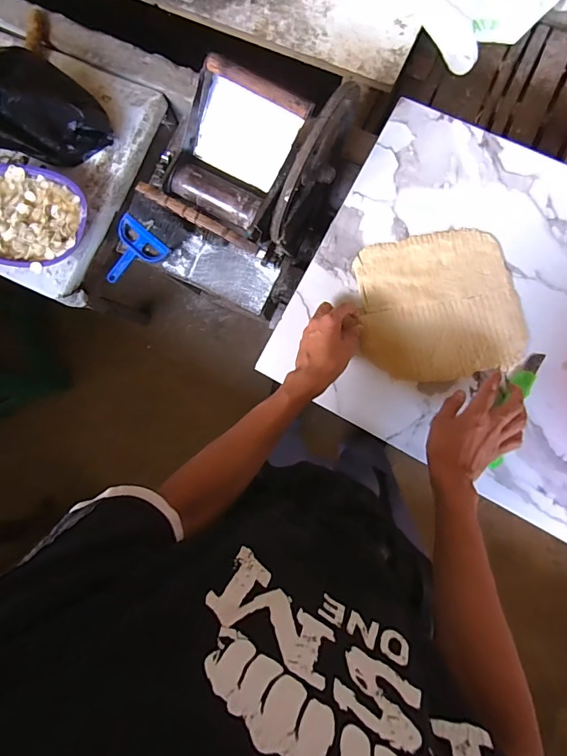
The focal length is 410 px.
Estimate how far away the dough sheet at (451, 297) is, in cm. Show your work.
Opposite edges: (360, 319), (525, 320)
Actual span ≈ 24.7 cm
Span in pixels = sqrt((525 - 360)^2 + (320 - 319)^2) = 165 px
Distance from the camera = focal length * actual span / span in pixels = 410 * 24.7 / 165 = 61.4 cm
